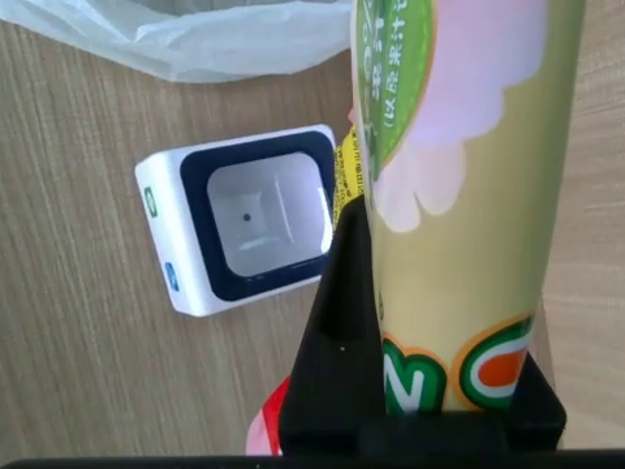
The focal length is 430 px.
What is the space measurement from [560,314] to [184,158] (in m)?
0.37

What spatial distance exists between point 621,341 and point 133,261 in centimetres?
39.6

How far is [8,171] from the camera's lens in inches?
9.89

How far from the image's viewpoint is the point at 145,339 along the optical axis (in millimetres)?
284

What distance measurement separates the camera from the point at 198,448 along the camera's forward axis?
29.8 centimetres

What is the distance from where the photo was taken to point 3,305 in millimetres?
255

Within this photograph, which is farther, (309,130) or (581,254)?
(581,254)

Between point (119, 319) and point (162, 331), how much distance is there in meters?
0.03

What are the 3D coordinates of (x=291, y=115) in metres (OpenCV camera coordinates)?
(-0.014, -0.087, 0.313)

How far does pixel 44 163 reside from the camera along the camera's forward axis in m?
0.26

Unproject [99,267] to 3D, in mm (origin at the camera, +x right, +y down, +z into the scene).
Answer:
(-128, 20, 272)

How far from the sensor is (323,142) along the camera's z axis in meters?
0.28

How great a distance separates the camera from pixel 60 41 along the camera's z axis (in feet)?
0.83

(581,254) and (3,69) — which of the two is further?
(581,254)

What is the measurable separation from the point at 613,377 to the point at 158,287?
1.287 feet

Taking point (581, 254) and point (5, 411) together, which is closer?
point (5, 411)

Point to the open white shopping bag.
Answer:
(198,33)

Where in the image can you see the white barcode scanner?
(242,222)

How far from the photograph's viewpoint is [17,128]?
9.88 inches
